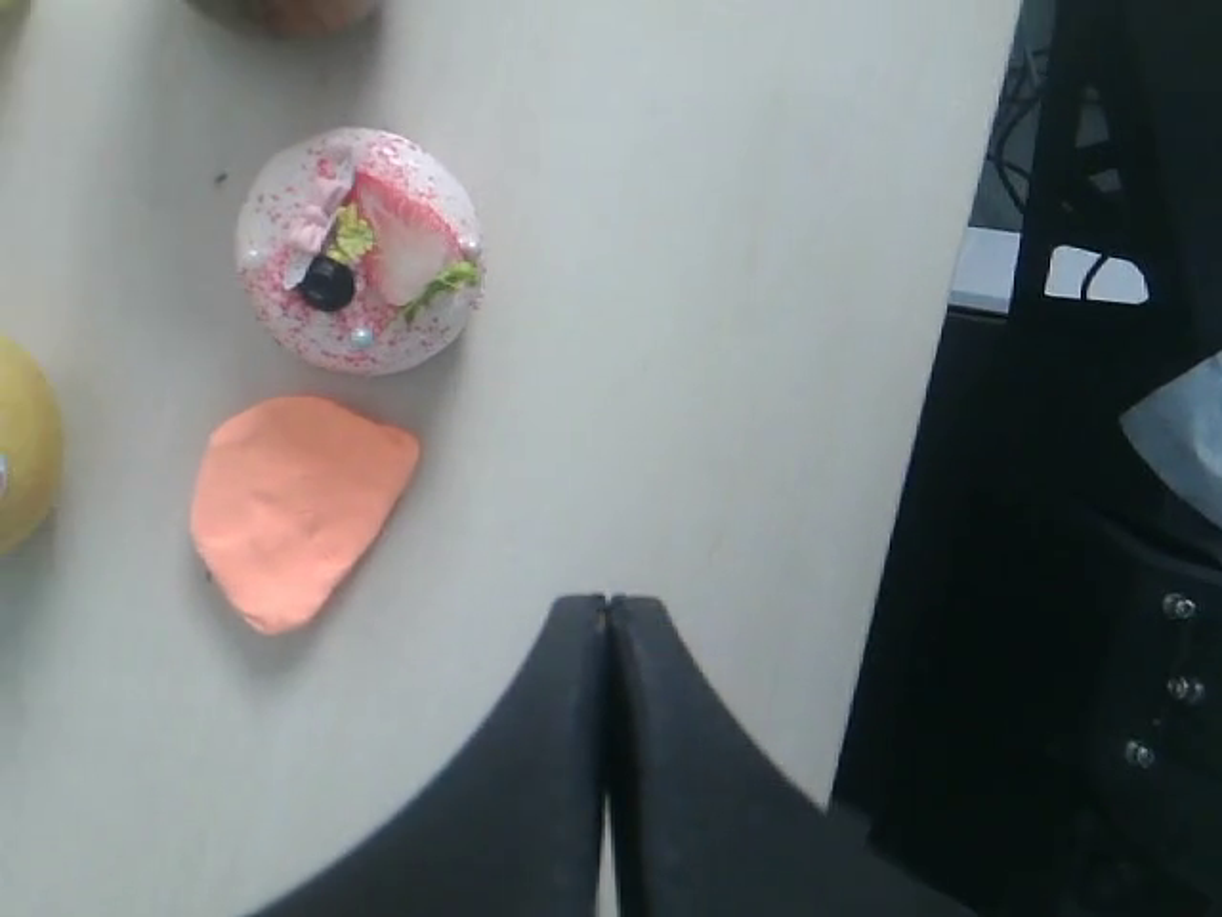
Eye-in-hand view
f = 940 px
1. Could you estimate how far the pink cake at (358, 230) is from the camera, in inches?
9.6 in.
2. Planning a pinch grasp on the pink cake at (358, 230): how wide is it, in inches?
2.6 in.
